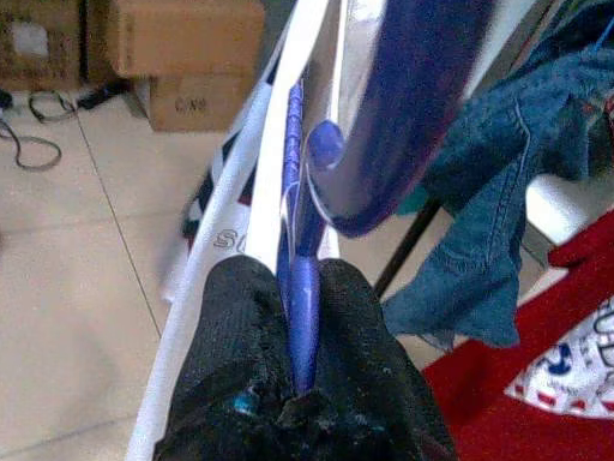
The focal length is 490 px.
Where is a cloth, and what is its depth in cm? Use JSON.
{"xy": [522, 131], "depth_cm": 43.5}
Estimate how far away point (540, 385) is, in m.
0.503
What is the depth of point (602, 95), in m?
0.431
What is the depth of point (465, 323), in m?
0.544
